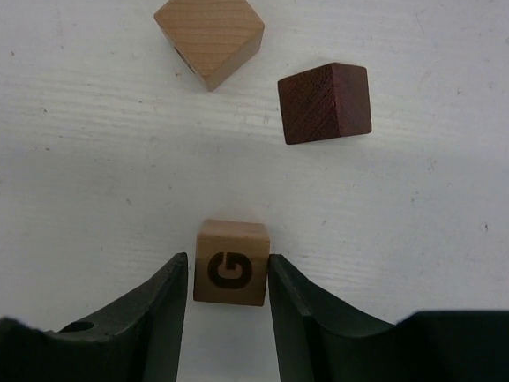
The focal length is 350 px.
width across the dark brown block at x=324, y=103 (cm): 3.7
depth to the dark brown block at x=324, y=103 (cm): 13.6
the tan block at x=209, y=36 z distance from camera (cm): 11.9
